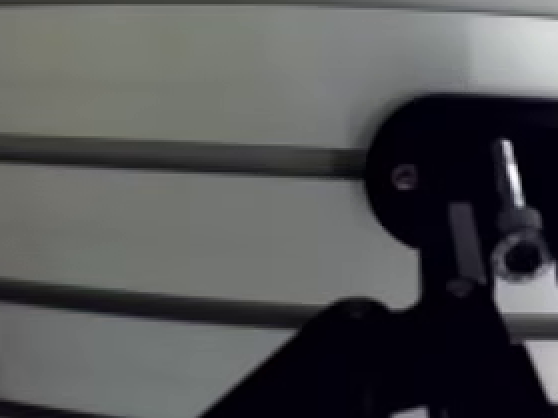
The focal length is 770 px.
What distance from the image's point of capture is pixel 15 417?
273 mm

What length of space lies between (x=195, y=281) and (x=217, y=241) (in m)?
0.016

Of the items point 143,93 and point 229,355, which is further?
point 229,355

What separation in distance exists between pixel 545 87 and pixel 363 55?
2.06 inches

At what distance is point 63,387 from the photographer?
0.860ft

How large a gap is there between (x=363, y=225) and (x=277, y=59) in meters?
0.055

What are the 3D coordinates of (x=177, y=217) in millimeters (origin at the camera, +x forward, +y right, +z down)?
(235, -31, 3)

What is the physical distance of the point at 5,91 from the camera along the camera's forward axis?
0.231 m

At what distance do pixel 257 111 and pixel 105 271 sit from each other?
0.241 feet

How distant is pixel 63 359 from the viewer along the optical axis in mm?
259

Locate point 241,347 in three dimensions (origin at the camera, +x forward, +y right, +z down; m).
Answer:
(0.246, -0.013, 0.044)

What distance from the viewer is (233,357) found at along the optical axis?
24.7cm

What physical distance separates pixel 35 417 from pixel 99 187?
99mm

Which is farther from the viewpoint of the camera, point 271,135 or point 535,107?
point 271,135

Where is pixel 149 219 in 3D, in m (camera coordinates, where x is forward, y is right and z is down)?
(0.237, -0.040, 0.003)

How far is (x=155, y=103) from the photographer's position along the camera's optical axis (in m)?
0.224

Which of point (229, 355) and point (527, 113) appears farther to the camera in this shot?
point (229, 355)

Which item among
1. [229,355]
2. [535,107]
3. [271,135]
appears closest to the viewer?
[535,107]

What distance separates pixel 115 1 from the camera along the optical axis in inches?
8.75

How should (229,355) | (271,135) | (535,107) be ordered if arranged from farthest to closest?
(229,355) → (271,135) → (535,107)

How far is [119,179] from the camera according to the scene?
23.4 cm

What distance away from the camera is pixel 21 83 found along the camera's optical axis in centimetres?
22.9

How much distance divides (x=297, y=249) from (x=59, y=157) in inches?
3.22
